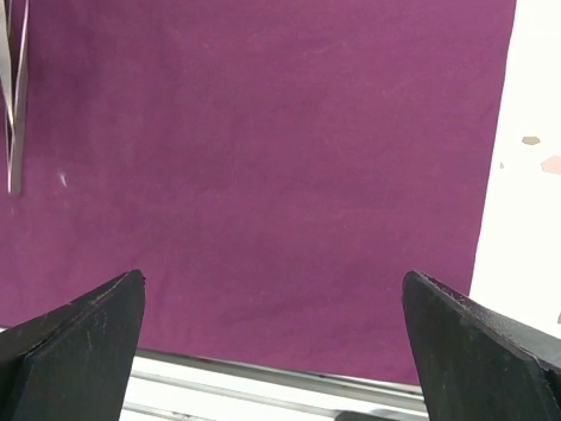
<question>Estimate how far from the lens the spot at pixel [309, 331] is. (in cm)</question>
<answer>31.7cm.</answer>
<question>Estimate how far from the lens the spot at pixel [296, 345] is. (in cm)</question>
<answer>32.1cm.</answer>
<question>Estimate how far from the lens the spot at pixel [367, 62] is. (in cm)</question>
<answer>27.9cm.</answer>
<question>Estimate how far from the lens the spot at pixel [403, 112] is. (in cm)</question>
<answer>28.2cm.</answer>
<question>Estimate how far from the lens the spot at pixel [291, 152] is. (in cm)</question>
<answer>29.6cm.</answer>
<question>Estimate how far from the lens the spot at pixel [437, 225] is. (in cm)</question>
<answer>29.2cm.</answer>
